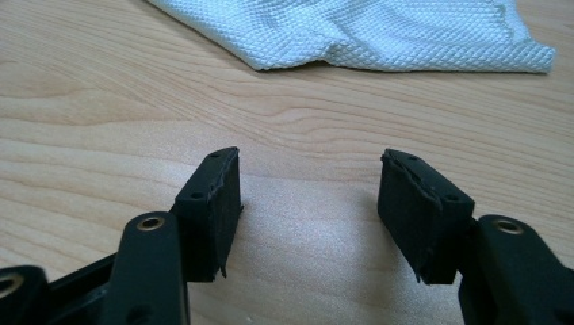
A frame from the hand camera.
What's the depth of the point at (313, 106) in this frame? Give it in metres. Digits only. 0.137
Let me check the distance from the point at (205, 141) to the point at (307, 270). Give it in metres. Digits only. 0.067
For this image, determine the depth of the point at (41, 122). Give it in metres. Digits only. 0.129
For the log: distance between the point at (271, 257) and the point at (517, 19)? Give it in metres. Digits only. 0.199
At what distance from the camera does the point at (307, 270) appear? Give it in metres. Digits only. 0.094
Which lies at the greater depth: the point at (205, 141) or the point at (517, 19)? point at (517, 19)
What's the depth to the point at (271, 257)? Give it in metres. Digits only. 0.096
Depth of the point at (527, 188) from the viewer? Give it in metres. Digits only. 0.112
